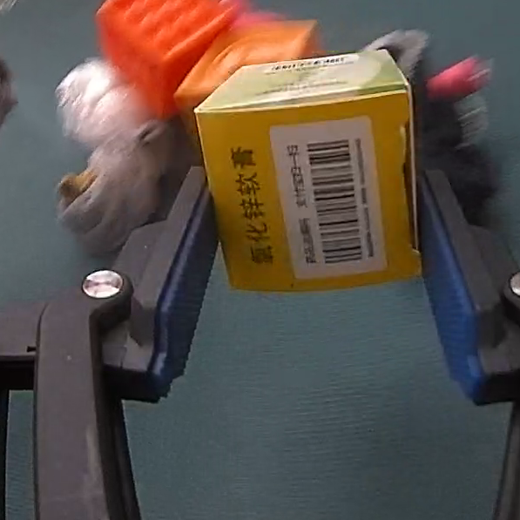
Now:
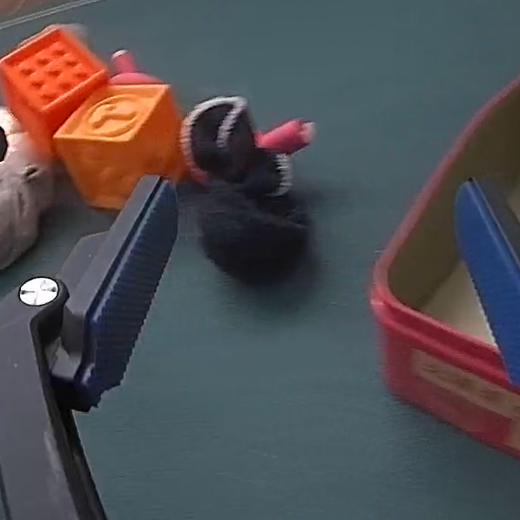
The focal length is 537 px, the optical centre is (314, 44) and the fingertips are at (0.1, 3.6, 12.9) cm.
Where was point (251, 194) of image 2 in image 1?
[443, 145]
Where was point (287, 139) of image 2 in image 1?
[457, 82]
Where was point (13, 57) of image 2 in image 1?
[117, 1]
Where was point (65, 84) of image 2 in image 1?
[185, 29]
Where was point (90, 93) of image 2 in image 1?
[214, 38]
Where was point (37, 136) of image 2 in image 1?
[149, 90]
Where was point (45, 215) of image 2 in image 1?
[163, 183]
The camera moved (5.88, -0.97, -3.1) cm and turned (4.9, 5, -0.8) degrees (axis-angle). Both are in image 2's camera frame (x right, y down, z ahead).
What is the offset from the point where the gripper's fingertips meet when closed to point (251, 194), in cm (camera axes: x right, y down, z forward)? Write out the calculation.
In image 1: (443, 145)
Lens distortion: small
Without the rotation = (443, 145) rotated by (-4.9, -5, 0.8) degrees = (395, 193)
Disparity in x = 395 − 251 = 144 px
Pixels from centre = 395 − 314 = 81 px
Depth = (focal length × move right − pixels from centre × move ahead) ÷ disparity = (537 × 5.88 − 81 × (-3.1)) ÷ 144 = (3157.56 − (-251.1)) ÷ 144 = 3408.66 ÷ 144 = 23.7 cm
Right of the camera ≈ -2.9 cm
Down from the camera ≈ 6.8 cm
Offset = (right, down, depth) − fingertips = (-2.9, 6.8, 23.7) − (0.1, 3.6, 12.9) = (-3.0, 3.2, 10.8) cm
Would closing now pinch that exact spot? no
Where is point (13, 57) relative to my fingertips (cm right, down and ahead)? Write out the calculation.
In image 1: (117, 1)
Lens distortion: too large to triangulate
Estimated depth ≈ 29.5 cm
Right of the camera ≈ -18.7 cm
Down from the camera ≈ 0.8 cm
Offset = (right, down, depth) − fingertips = (-18.7, 0.8, 29.5) − (0.1, 3.6, 12.9) = (-18.8, -2.8, 16.6) cm
Would closing now pinch that exact spot? no
